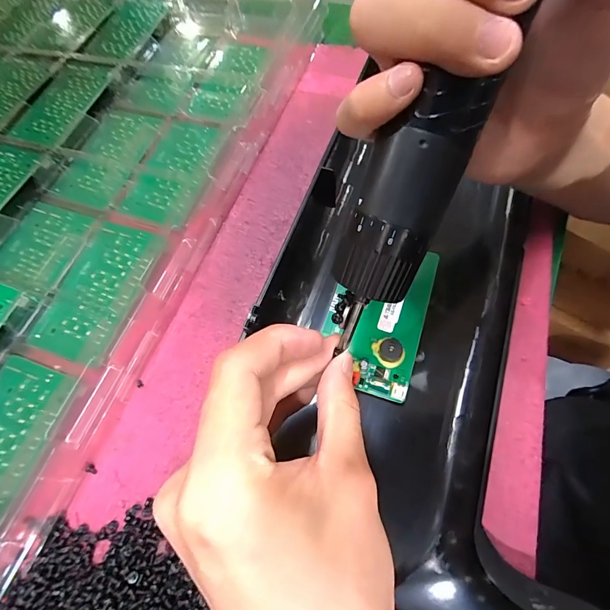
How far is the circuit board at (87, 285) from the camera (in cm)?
26.9
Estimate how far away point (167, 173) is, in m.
0.31
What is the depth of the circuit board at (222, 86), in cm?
35.6
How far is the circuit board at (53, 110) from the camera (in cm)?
35.3
